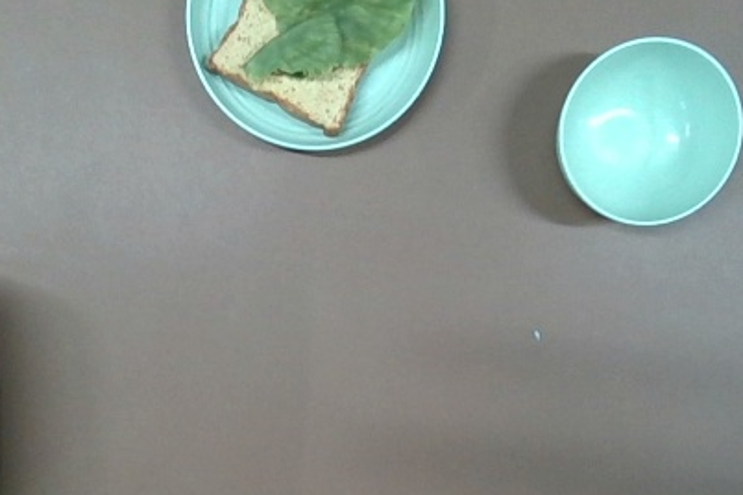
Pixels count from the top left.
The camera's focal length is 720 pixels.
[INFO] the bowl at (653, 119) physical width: 13.2 cm.
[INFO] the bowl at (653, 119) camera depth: 56.1 cm.
